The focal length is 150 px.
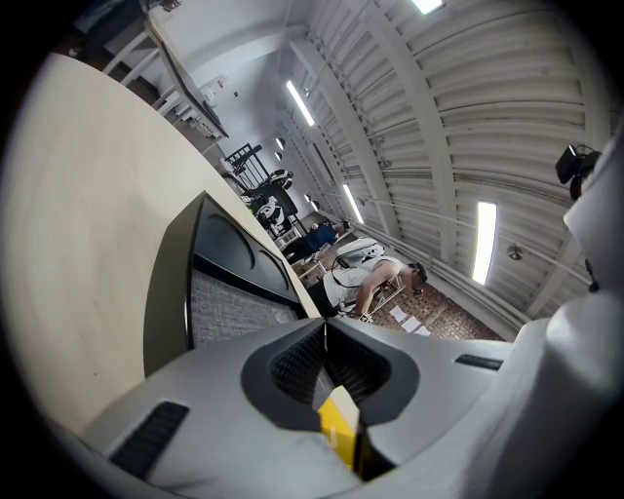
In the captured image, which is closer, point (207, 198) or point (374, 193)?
point (207, 198)

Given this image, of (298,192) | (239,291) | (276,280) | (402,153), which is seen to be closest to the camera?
(239,291)

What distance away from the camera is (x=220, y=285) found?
11.6cm

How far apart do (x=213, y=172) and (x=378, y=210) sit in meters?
3.322

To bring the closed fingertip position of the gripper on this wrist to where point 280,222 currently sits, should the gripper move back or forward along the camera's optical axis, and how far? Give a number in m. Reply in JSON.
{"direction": "forward", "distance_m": 1.153}

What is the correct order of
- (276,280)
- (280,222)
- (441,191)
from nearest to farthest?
(276,280) → (280,222) → (441,191)

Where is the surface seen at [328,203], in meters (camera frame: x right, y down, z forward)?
(0.195, -1.309, 4.770)

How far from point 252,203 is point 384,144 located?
244.0 cm

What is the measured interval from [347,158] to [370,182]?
1.211 meters

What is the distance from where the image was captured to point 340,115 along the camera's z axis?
7.119ft

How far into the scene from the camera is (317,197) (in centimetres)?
471.4

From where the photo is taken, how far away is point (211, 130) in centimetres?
290.3

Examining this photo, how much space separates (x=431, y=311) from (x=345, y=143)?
404.9 cm

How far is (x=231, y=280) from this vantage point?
0.127 m

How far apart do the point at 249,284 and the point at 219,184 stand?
1.554 feet

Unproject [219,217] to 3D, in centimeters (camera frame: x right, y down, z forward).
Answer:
(-12.3, -3.0, 15.5)

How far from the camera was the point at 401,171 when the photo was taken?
2307mm

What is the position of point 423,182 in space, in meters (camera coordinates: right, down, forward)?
(1.658, -0.980, 2.025)

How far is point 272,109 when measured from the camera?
352.1cm

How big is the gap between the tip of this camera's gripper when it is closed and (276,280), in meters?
0.131

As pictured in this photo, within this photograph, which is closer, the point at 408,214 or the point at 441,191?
the point at 441,191

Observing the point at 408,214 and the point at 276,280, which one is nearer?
the point at 276,280

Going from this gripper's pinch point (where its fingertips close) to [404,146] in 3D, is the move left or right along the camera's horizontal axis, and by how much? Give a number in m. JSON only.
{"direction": "right", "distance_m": 1.285}

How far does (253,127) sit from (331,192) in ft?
11.097

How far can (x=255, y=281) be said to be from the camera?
0.523 ft

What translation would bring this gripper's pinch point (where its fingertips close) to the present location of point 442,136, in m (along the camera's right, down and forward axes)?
(1.425, -1.319, 1.108)

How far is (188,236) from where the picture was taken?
9.3 cm
